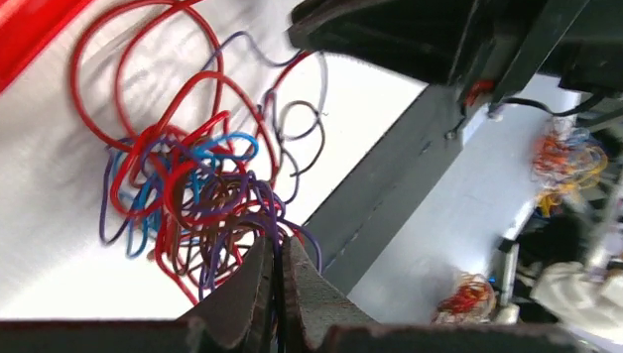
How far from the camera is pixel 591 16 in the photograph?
149 millimetres

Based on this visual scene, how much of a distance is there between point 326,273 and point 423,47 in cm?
23.8

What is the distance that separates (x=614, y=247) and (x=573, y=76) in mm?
2725

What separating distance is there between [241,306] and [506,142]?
0.61 m

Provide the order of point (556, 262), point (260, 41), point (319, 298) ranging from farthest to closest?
point (556, 262), point (260, 41), point (319, 298)

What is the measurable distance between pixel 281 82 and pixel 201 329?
0.767ft

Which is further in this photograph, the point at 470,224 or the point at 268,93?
the point at 470,224

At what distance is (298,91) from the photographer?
0.27 meters

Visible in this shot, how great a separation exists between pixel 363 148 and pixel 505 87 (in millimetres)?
179

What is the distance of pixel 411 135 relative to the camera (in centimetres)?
40.5

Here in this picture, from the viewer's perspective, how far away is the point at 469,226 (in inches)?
25.19

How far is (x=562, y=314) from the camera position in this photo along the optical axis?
2.40 metres

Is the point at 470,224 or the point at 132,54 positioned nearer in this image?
the point at 132,54

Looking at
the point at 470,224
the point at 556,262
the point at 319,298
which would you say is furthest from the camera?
the point at 556,262

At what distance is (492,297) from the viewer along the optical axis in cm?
69.3

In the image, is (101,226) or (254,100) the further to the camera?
(254,100)

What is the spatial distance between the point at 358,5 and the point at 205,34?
78 mm

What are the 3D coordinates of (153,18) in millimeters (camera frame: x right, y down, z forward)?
(-70, -69, 187)

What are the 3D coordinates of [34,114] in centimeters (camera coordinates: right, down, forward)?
(-11.0, -2.5, 16.4)

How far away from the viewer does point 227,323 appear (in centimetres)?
7.5

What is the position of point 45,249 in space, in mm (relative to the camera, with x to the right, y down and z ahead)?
(-120, 33, 184)

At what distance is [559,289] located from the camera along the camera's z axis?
2451 mm

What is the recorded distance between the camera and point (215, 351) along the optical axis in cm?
4.0
